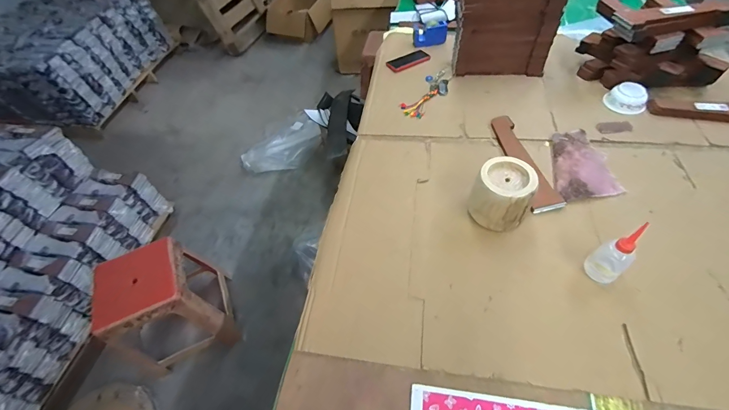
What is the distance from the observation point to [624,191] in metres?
0.834

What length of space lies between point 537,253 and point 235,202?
1.523 metres

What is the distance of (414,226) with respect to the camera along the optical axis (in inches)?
32.26

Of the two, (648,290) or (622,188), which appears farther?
(622,188)

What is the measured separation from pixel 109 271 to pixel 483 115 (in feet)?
4.375

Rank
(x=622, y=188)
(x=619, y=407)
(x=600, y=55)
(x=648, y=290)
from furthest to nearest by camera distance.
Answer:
1. (x=600, y=55)
2. (x=622, y=188)
3. (x=648, y=290)
4. (x=619, y=407)

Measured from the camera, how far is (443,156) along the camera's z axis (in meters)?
0.960

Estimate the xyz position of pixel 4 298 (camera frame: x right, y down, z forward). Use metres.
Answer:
(-1.281, 0.334, 1.171)

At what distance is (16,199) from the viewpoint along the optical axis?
1.288 metres

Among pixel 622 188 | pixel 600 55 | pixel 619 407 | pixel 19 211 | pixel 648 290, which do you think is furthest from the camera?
pixel 19 211

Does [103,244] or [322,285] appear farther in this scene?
[103,244]

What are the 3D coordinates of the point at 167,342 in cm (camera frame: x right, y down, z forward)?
(-81.6, 57.1, 136.2)

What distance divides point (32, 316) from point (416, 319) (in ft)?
4.425

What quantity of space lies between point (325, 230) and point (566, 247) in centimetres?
57.3

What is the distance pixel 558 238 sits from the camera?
30.46 inches

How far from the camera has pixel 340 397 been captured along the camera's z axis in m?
0.630

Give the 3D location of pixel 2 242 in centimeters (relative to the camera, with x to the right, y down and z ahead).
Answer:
(-136.2, 14.3, 123.8)

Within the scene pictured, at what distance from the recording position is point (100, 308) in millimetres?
1052

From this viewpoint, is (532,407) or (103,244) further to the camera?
(103,244)

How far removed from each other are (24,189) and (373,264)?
1.493 metres

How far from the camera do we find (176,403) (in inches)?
49.49

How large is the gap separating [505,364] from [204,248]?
1478 millimetres

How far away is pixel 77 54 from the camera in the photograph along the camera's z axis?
2.097 m
